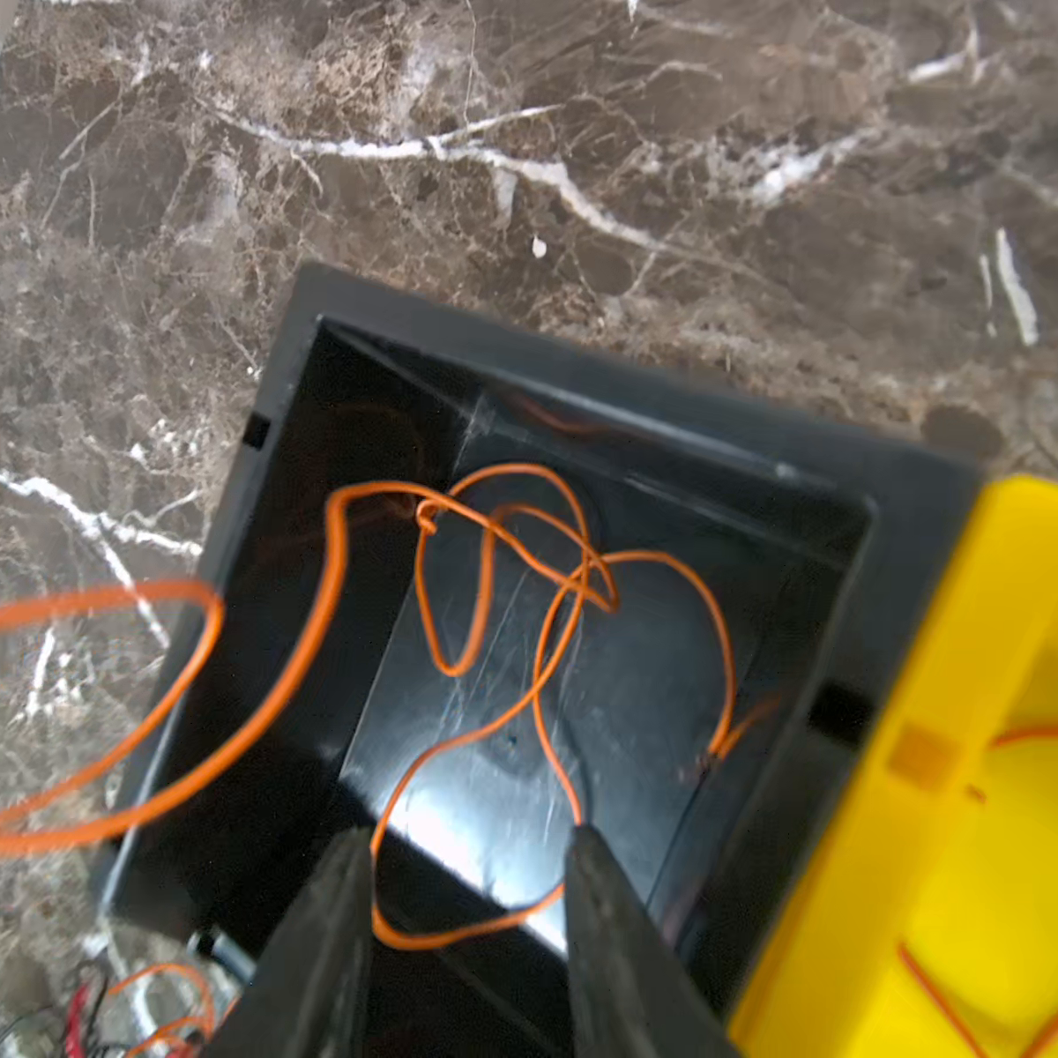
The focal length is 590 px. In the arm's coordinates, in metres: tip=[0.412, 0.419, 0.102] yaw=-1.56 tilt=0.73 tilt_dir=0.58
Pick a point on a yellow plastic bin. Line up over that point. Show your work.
Yellow plastic bin: at (1053, 894)
Going straight down, the gripper lands at: (582, 753)
Error right in the picture ≈ 0.098 m
Error up in the picture ≈ -0.018 m
Picture right, in the arm's axes = (cos(yaw), sin(yaw)) = (cos(-1.56), sin(-1.56)) = (0.011, -1.000)
Picture up, in the arm's axes = (-sin(yaw), cos(yaw)) = (1.000, 0.011)
Move = error right * picture right + error up * picture up = 0.098 * (0.011, -1.000) + (-0.018) * (1.000, 0.011) = (-0.017, -0.098) m
Target = tip + move = (0.412, 0.419) + (-0.017, -0.098) = (0.395, 0.321) m
Distance to move = sqrt((-0.017)^2 + (-0.098)^2) = 0.099 m
Lined up already (within 0.02 m)? 0.099 >= 0.02, so no
